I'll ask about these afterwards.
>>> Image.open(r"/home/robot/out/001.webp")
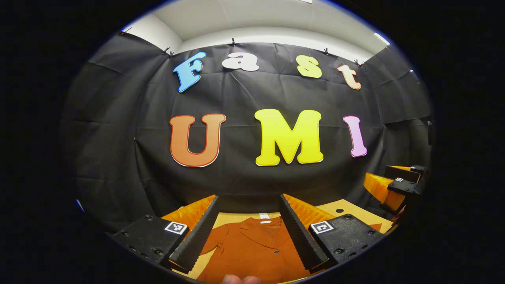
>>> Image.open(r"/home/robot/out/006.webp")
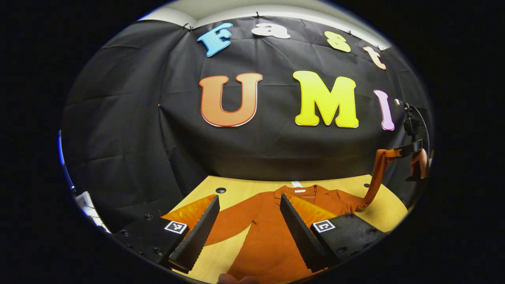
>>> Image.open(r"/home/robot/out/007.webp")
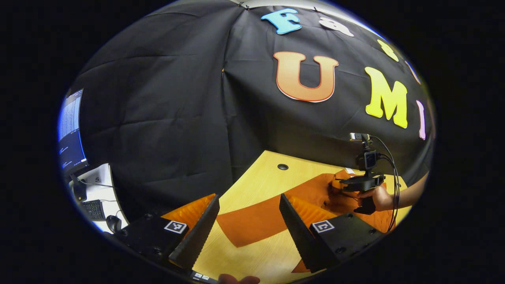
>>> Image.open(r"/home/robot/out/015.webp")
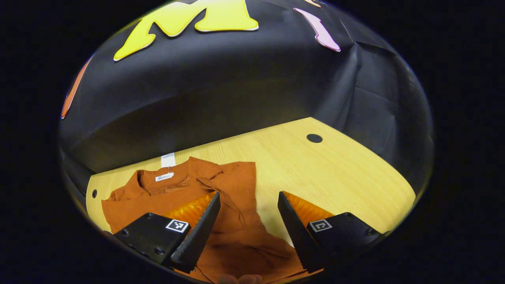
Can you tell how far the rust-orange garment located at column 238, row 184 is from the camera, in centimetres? around 23.5 cm
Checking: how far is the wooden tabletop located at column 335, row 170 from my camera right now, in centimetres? around 23.9 cm
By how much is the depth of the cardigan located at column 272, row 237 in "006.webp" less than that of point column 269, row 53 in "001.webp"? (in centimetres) 37.2 cm
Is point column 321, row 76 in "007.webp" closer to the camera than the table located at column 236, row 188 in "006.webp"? yes
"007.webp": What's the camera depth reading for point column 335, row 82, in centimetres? around 41.0 cm
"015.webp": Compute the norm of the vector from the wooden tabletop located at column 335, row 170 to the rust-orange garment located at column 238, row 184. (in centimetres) around 22.2 cm
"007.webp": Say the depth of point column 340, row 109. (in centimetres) around 44.6 cm
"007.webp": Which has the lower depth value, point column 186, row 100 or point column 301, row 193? point column 301, row 193
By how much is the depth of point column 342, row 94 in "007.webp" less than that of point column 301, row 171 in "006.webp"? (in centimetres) 18.9 cm
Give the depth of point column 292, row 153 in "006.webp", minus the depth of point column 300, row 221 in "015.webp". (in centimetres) 48.5 cm
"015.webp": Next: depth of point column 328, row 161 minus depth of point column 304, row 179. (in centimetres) around 3.8 cm
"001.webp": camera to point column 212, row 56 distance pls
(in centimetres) around 63.5 cm
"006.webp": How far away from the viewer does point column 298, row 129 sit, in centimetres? around 53.1 cm
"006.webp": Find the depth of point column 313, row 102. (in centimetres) around 49.0 cm
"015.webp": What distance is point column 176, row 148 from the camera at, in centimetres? around 30.6 cm
